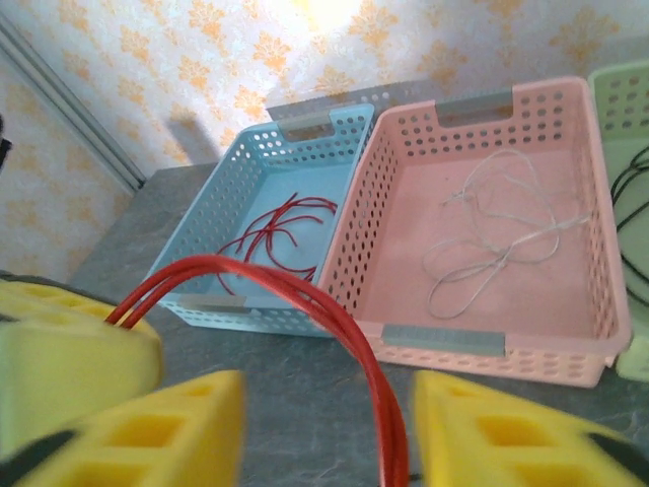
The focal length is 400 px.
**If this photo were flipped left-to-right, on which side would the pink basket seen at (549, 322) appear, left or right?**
left

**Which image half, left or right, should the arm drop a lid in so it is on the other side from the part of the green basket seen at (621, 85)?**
left

